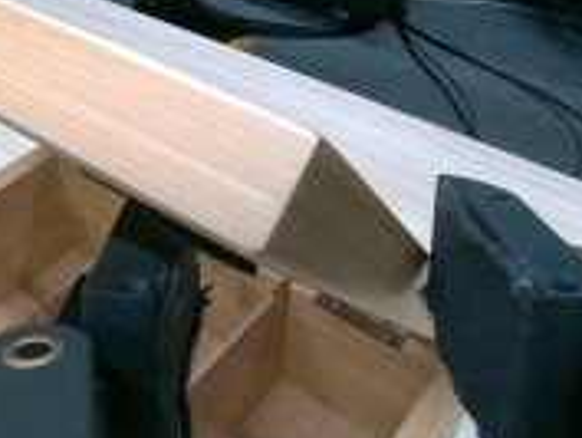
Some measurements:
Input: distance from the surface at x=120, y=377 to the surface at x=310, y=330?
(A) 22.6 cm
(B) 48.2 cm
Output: A
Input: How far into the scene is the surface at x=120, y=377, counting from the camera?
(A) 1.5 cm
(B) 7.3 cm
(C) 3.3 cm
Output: B
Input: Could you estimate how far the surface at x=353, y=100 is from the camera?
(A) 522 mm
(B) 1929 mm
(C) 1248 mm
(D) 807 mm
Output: A
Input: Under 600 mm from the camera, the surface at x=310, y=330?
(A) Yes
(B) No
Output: A
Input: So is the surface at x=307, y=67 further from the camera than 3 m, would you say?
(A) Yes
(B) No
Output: B
